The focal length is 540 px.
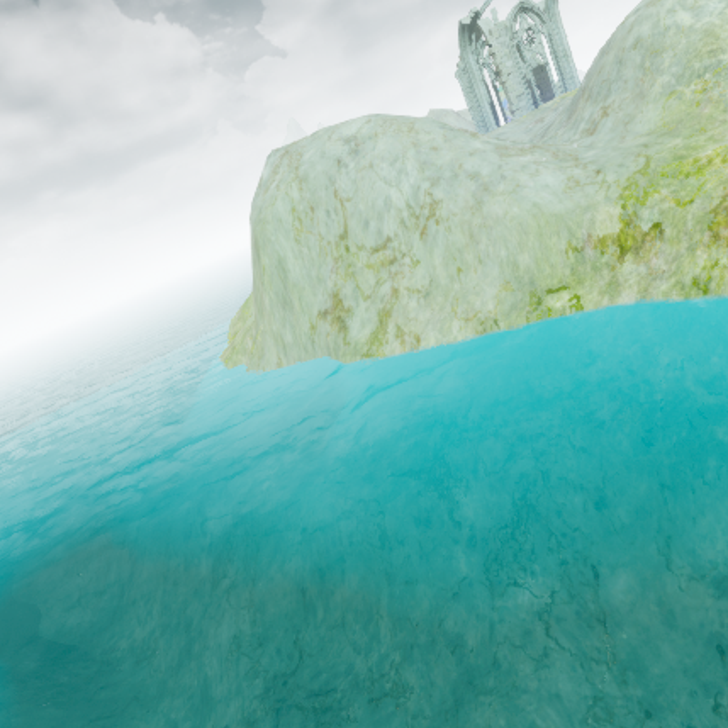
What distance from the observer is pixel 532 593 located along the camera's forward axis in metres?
12.5

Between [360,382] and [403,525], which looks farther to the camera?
[360,382]

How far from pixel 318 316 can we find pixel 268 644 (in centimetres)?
1147

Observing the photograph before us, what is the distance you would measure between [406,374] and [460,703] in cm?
905

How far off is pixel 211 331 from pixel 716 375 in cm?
5810

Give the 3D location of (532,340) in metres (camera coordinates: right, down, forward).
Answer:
(4.96, -0.75, 15.62)

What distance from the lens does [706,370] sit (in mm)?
12141

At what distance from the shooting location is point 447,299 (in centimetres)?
1805

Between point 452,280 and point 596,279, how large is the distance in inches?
188

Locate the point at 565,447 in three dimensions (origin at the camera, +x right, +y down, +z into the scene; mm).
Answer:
(5064, 2018, 13430)

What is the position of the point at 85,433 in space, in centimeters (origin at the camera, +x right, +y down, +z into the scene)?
(-1939, 467, 3989)

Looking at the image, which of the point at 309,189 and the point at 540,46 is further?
the point at 540,46

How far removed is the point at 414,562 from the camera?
14.4 m

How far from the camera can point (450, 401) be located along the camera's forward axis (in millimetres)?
15953

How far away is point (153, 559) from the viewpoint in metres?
22.5

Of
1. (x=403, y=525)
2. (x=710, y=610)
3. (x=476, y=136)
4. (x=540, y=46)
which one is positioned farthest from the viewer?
(x=540, y=46)

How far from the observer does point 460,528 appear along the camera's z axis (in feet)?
46.3

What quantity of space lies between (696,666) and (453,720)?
196 inches

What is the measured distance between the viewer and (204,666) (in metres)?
17.9

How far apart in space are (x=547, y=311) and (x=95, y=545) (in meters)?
23.0

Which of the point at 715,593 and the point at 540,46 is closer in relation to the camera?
the point at 715,593

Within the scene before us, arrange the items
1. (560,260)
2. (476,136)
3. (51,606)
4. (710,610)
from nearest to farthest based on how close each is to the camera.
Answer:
(710,610)
(560,260)
(476,136)
(51,606)

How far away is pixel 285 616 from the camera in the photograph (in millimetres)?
17145
